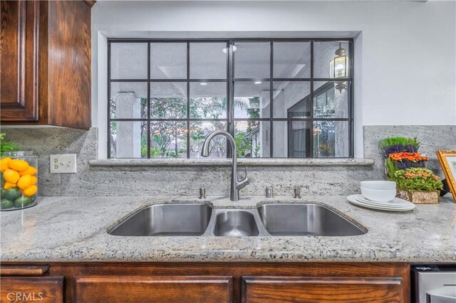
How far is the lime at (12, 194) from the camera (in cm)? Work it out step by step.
Endpoints: (1, 194), (21, 194)
Actual span ≈ 9.3 cm
Span in the image = 21 − 1 = 20 px
Focal length ≈ 240 px
Distance = focal length × actual span / span in the image = 240 × 9.3 / 20 = 111.6 cm
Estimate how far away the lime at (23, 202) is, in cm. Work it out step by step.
Endpoints: (14, 204), (31, 199)
Actual span ≈ 8.9 cm
Span in the image = √((31 − 14)² + (204 − 199)²) = 18 px
Distance = focal length × actual span / span in the image = 240 × 8.9 / 18 = 118.7 cm
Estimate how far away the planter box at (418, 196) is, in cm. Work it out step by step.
Endpoints: (396, 195), (439, 197)
Actual span ≈ 21.7 cm
Span in the image = √((439 − 396)² + (197 − 195)²) = 43 px
Distance = focal length × actual span / span in the image = 240 × 21.7 / 43 = 121.1 cm
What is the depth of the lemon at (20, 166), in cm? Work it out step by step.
Endpoints: (8, 163), (28, 167)
Actual span ≈ 9.9 cm
Span in the image = √((28 − 8)² + (167 − 163)²) = 20 px
Distance = focal length × actual span / span in the image = 240 × 9.9 / 20 = 118.8 cm
